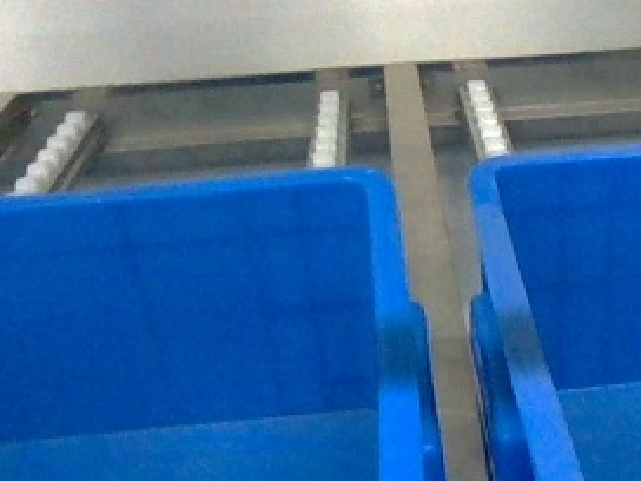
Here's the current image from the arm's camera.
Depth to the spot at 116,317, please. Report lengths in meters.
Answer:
0.548
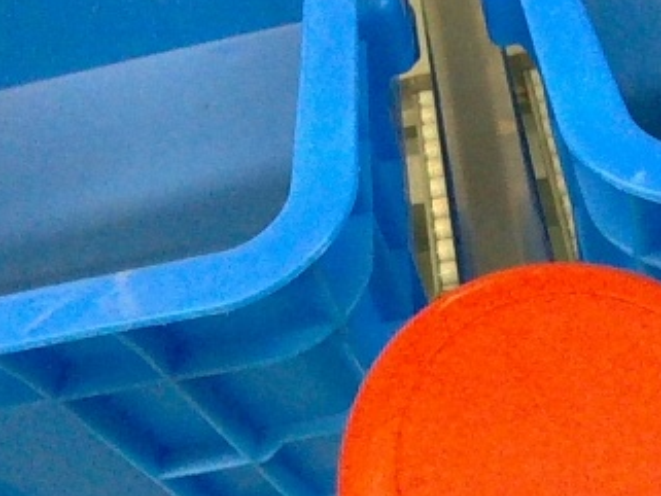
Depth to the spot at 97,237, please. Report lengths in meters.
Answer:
0.447
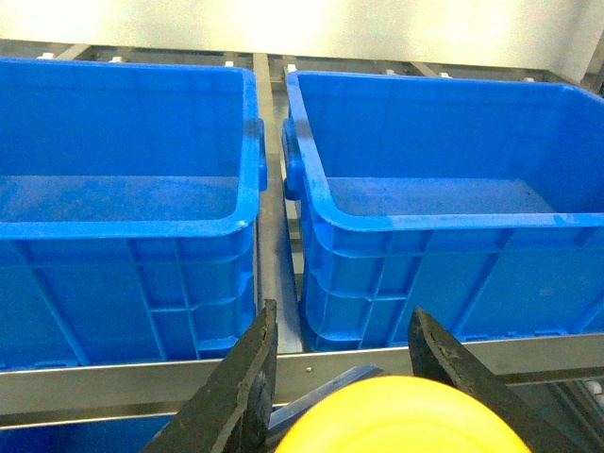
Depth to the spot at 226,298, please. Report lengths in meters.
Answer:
0.287
